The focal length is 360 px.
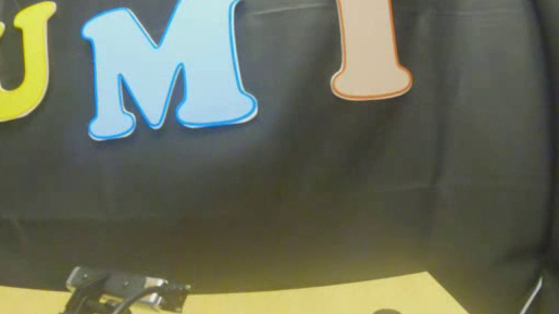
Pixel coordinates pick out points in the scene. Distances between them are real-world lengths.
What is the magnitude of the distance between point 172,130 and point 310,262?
422mm

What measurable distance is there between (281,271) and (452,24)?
27.41 inches

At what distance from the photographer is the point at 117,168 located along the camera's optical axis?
0.70 metres

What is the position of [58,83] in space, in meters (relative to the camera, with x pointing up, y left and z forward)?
(0.212, 0.511, 0.685)

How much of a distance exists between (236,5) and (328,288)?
0.69 meters

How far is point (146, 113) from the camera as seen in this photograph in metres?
0.68

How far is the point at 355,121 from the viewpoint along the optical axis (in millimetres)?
655

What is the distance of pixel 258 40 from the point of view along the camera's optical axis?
0.64 meters

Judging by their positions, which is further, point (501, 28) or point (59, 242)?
point (59, 242)

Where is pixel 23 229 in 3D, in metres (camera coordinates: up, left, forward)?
(-0.193, 0.655, 0.700)

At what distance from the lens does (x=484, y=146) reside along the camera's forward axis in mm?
632

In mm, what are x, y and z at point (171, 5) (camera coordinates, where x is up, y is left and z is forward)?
(369, 222, 653)

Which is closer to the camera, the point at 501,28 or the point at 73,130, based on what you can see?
the point at 501,28

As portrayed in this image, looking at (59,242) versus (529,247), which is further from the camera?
(59,242)

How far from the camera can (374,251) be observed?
699 mm

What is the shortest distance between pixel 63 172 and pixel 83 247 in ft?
0.69

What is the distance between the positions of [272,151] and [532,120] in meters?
0.56

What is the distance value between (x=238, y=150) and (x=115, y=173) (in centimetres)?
28.0

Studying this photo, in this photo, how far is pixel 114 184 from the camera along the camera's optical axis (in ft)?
2.30

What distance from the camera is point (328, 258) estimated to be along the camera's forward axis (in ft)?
2.31

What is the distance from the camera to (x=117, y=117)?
0.69 m
